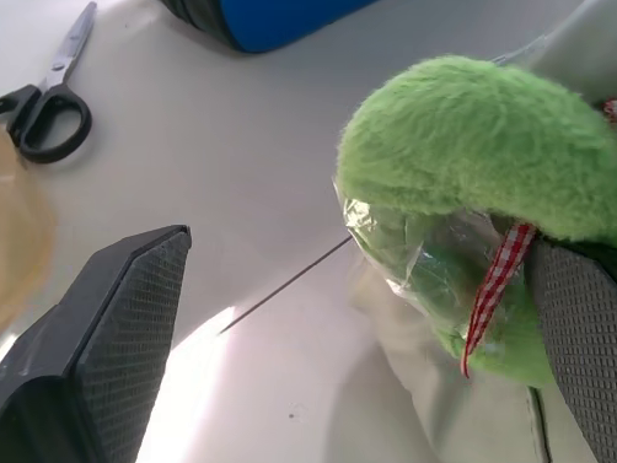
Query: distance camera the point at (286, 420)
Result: It's 0.181 metres away.
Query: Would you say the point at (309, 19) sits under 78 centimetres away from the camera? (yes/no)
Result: Yes
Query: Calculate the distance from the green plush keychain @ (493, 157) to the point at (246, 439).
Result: Close to 0.143 metres.
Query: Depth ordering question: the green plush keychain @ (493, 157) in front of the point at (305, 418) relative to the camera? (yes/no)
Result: Yes
